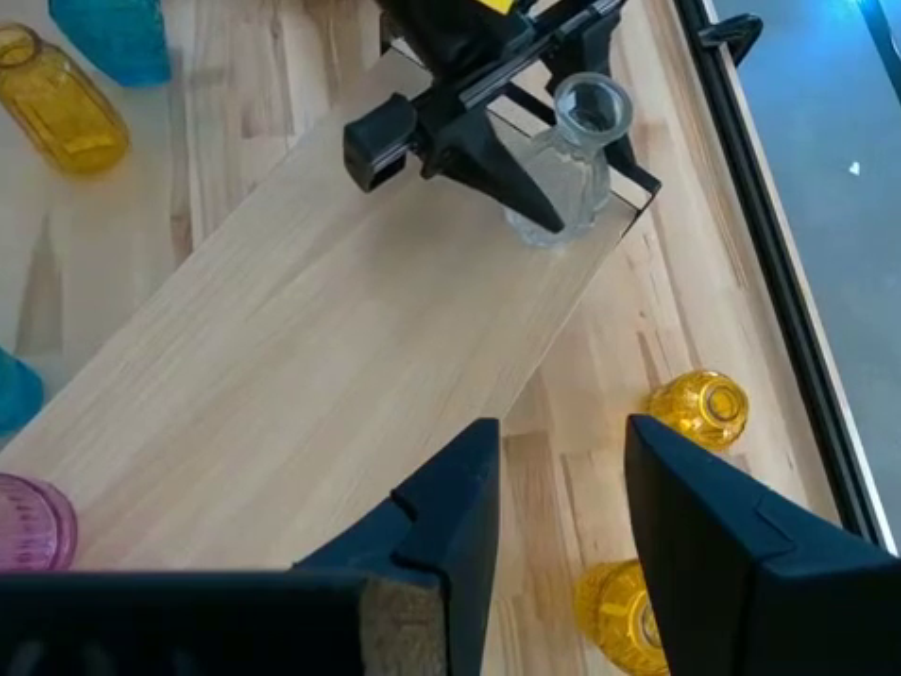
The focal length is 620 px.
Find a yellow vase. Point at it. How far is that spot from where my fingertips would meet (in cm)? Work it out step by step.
Where the fingertips would meet: at (567, 441), depth ≈ 10.9 cm
Yellow vase: at (48, 93), depth ≈ 42.4 cm
Ahead = object depth - fingertip depth = 42.4 - 10.9 = 31.5 cm
Right of the fingertips ≈ -33.2 cm
Down from the fingertips ≈ -18.8 cm
Straight-line distance = √(ahead² + right² + down²) = √(31.5² + (-33.2)² + (-18.8)²) = 49.5 cm
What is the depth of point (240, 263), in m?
0.346
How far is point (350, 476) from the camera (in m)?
0.323
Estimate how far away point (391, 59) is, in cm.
40.2
